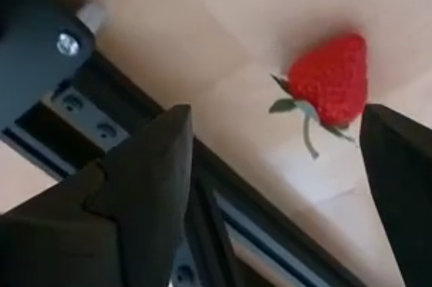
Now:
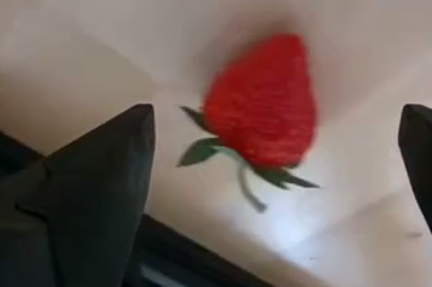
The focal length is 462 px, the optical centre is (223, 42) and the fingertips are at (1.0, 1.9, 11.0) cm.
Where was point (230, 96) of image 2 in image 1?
[311, 70]
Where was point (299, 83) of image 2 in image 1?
[359, 68]
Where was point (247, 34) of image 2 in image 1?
[326, 29]
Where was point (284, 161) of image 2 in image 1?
[342, 120]
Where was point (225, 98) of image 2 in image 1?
[306, 71]
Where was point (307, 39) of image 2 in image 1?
[368, 38]
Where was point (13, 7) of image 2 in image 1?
out of view
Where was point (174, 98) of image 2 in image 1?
[261, 68]
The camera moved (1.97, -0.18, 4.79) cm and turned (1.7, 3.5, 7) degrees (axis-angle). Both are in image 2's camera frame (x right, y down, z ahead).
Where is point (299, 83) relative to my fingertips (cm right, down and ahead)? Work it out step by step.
In image 1: (359, 68)
Lens distortion: small
With the camera's turn undone = (359, 68) rotated by (-1.7, -3.5, -7) degrees = (332, 66)
Disparity in x = 332 − 299 = 33 px
Pixels from centre = 332 − 223 = 109 px
Depth = (focal length × move right − pixels from centre × move ahead) ÷ disparity = (462 × 1.97 − 109 × 4.79) ÷ 33 = (910.14 − 522.11) ÷ 33 = 388.03 ÷ 33 = 11.8 cm
Right of the camera = (x − centre x) × depth ÷ focal length = (299 − 223) × 11.8 ÷ 462 = 1.9 cm
Down from the camera = (y − centre y) × depth ÷ focal length = (83 − 42) × 11.8 ÷ 462 = 1.0 cm
Offset = (right, down, depth) − fingertips = (1.9, 1.0, 11.8) − (1.0, 1.9, 11.0) = (0.9, -0.9, 0.8) cm
Between the fingers? maybe
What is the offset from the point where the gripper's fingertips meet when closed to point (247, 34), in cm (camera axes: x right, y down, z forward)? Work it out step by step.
In image 1: (326, 29)
Lens distortion: small
With the camera's turn undone = (326, 29) rotated by (-1.7, -3.5, -7) degrees = (295, 32)
Disparity in x = 295 − 247 = 48 px
Pixels from centre = 295 − 223 = 72 px
Depth = (focal length × move right − pixels from centre × move ahead) ÷ disparity = (462 × 1.97 − 72 × 4.79) ÷ 48 = (910.14 − 344.88) ÷ 48 = 565.26 ÷ 48 = 11.8 cm
Right of the camera = (x − centre x) × depth ÷ focal length = (247 − 223) × 11.8 ÷ 462 = 0.6 cm
Down from the camera = (y − centre y) × depth ÷ focal length = (34 − 42) × 11.8 ÷ 462 = -0.2 cm
Offset = (right, down, depth) − fingertips = (0.6, -0.2, 11.8) − (1.0, 1.9, 11.0) = (-0.4, -2.1, 0.8) cm
Between the fingers? no
